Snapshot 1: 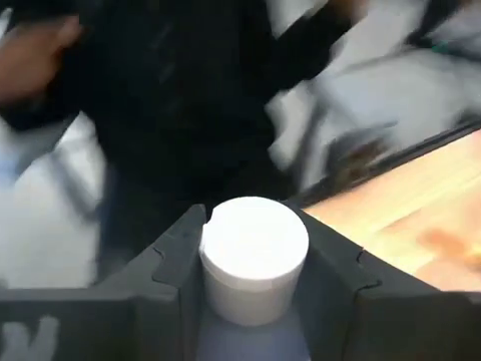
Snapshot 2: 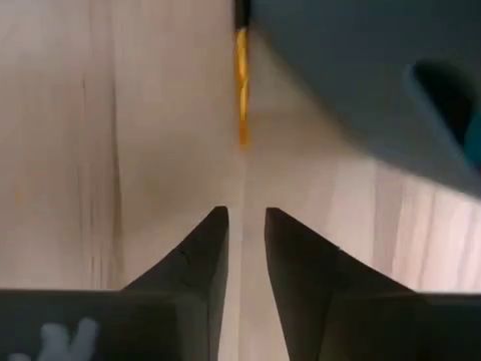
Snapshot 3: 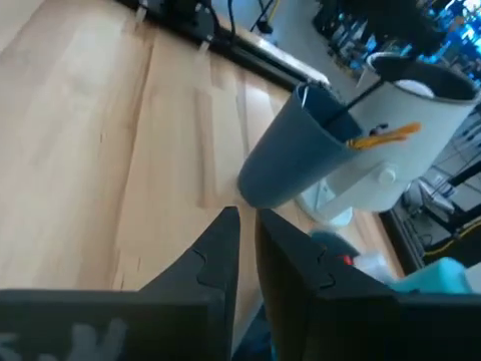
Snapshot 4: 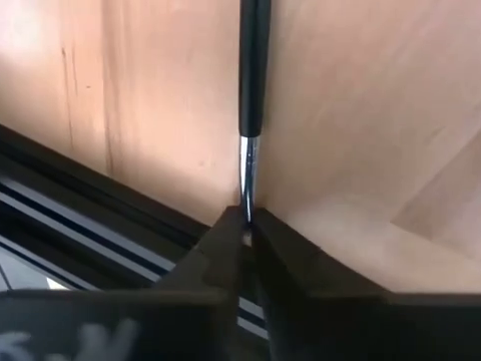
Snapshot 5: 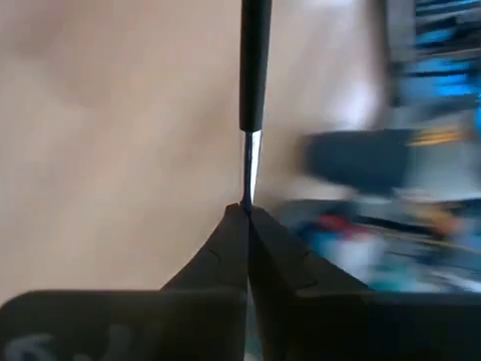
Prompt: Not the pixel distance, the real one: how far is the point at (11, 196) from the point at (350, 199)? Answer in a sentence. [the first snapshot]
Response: It comes to 1.800 m.

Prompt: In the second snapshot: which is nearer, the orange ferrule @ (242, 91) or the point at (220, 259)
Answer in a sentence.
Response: The closer one is the point at (220, 259).

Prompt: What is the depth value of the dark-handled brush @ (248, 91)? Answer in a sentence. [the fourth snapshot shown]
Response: It's 0.073 m away.

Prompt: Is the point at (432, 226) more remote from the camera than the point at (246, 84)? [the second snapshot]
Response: Yes

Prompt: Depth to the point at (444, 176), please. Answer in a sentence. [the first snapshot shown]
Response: That's 0.370 m.

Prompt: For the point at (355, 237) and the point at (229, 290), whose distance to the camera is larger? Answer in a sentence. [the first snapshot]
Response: The point at (355, 237) is farther.

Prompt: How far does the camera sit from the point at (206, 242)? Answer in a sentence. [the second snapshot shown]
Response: Its depth is about 0.077 m.

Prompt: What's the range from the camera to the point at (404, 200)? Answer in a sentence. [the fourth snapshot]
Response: It's about 0.080 m away.

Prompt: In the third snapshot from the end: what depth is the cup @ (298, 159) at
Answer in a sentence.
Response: The depth is 0.302 m.

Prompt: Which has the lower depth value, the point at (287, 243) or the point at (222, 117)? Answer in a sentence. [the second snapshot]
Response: That would be the point at (287, 243).

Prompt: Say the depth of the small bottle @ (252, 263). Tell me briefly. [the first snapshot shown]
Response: 0.073 m from the camera.

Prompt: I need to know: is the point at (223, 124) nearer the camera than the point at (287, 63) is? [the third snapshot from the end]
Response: Yes

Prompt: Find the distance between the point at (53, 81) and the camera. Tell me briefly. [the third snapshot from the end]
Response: Close to 0.308 m.

